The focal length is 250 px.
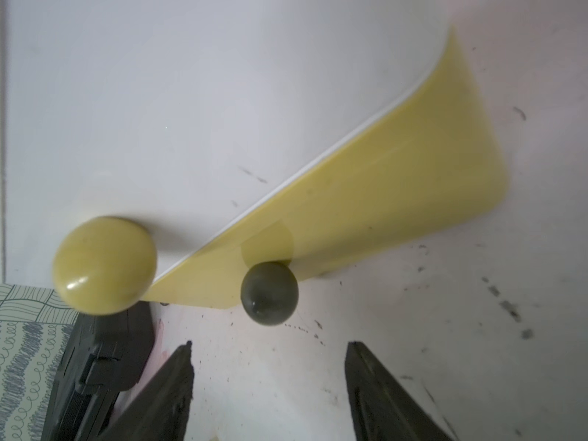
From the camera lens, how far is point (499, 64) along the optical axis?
0.117 meters

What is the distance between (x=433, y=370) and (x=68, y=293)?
0.128m

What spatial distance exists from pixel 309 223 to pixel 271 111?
0.047 m

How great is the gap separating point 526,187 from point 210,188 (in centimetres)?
11.2

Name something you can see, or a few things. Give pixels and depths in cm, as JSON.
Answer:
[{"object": "dark bottom knob", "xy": [269, 294], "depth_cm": 11.0}]

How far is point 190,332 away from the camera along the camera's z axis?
23.5 cm

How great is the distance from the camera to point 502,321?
0.308 ft

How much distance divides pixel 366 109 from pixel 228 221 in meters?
0.052

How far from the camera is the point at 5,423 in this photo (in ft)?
1.170

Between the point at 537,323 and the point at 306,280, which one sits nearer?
the point at 537,323

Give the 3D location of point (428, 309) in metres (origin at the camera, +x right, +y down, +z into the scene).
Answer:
(0.054, 0.034, 0.109)

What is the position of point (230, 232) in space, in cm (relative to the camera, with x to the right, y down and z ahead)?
(-2.3, 0.4, 8.8)

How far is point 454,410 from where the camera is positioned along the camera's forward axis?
0.313 feet

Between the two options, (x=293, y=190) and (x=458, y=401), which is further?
(x=458, y=401)

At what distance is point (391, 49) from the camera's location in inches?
1.76

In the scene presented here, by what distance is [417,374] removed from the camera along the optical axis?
4.14 inches

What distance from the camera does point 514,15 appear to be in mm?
118

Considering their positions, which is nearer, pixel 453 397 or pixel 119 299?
pixel 119 299
